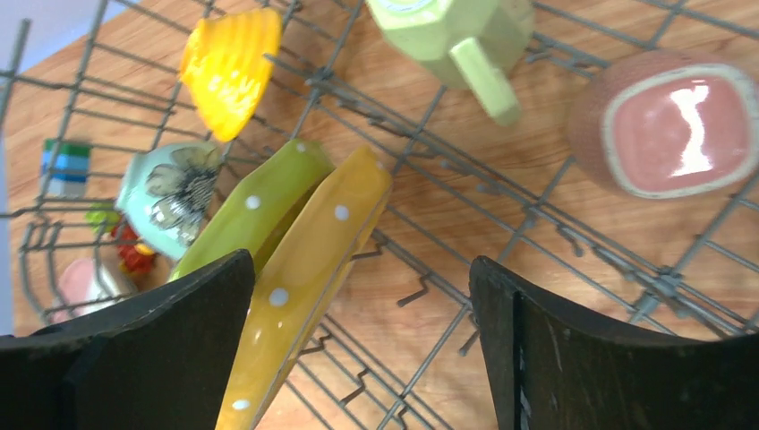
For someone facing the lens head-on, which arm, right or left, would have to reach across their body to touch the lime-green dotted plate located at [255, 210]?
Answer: left
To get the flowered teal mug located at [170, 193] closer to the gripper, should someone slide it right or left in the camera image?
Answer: right
